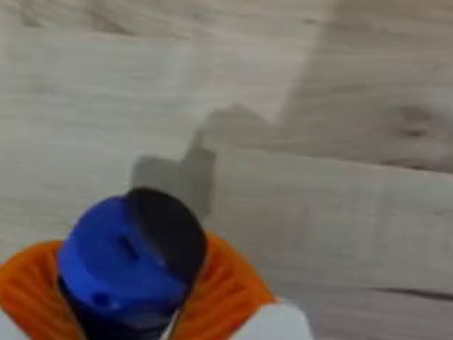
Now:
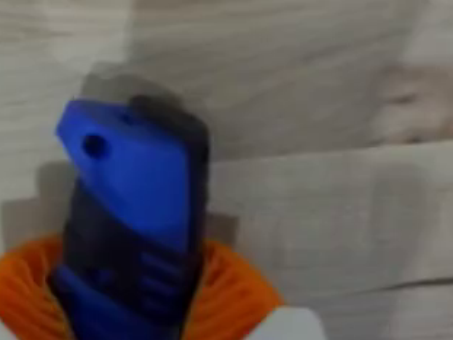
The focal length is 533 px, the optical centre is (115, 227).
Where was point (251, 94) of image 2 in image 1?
[302, 106]
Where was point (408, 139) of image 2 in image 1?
[414, 165]
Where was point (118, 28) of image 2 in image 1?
[221, 41]
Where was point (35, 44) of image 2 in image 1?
[163, 41]
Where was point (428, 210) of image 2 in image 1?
[424, 228]
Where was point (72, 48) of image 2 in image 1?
[186, 48]
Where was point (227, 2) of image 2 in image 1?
[298, 38]
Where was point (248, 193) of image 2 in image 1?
[286, 181]
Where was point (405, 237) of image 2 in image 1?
[403, 247]
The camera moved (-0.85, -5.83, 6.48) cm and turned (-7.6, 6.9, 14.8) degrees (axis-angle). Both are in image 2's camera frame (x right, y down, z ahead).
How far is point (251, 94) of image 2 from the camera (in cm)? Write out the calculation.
Same point in image 1: (302, 106)
Lens distortion: small
Corrected for the turn = (302, 106) rotated by (7.6, -6.9, -14.8) degrees = (194, -2)
Disparity in y = -2 − 94 = -96 px
Pixels from centre = -2 − 227 = -229 px
Depth = (focal length × move down − pixels from centre × move ahead) ÷ disparity = (533 × (-5.83) − (-229) × 6.48) ÷ (-96) = (-3107.39 − (-1483.92)) ÷ (-96) = -1623.47 ÷ (-96) = 16.9 cm
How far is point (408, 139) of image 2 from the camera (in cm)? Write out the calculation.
Same point in image 1: (414, 165)
Lens distortion: small
Corrected for the turn = (414, 165) rotated by (7.6, -6.9, -14.8) degrees = (310, 33)
Disparity in y = 33 − 139 = -106 px
Pixels from centre = 33 − 227 = -194 px
Depth = (focal length × move down − pixels from centre × move ahead) ÷ disparity = (533 × (-5.83) − (-194) × 6.48) ÷ (-106) = (-3107.39 − (-1257.12)) ÷ (-106) = -1850.27 ÷ (-106) = 17.5 cm
